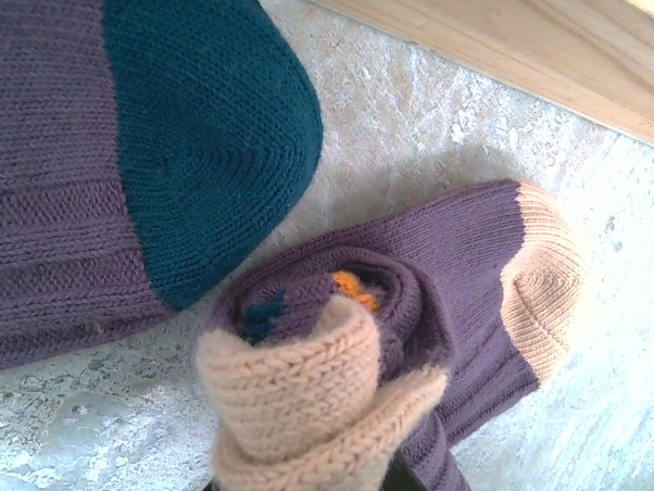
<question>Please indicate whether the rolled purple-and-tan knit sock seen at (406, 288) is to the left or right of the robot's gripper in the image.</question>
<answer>right</answer>
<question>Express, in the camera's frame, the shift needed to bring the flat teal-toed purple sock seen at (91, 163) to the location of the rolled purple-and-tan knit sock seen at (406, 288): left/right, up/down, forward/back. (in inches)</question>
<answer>2.5 right, 1.0 down, 0.8 forward</answer>
